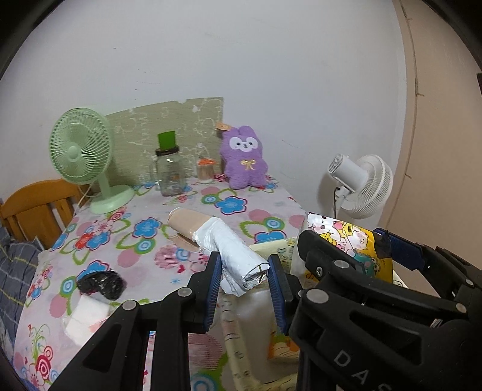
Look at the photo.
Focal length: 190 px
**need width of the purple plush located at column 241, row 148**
around 11.6 centimeters

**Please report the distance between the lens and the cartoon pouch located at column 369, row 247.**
around 10.5 centimeters

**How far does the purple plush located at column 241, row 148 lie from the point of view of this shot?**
around 54.0 centimeters

